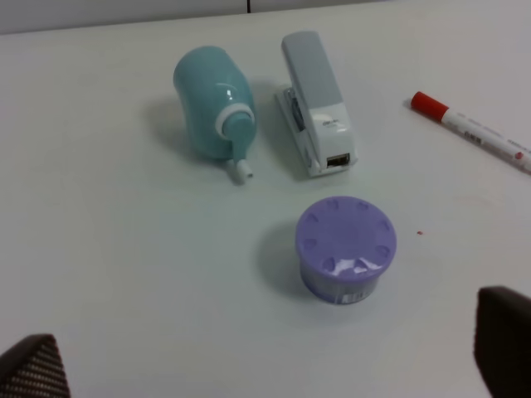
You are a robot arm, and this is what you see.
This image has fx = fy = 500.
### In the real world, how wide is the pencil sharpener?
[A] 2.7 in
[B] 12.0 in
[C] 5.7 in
[A]

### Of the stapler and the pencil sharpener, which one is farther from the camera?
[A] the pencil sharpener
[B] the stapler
[B]

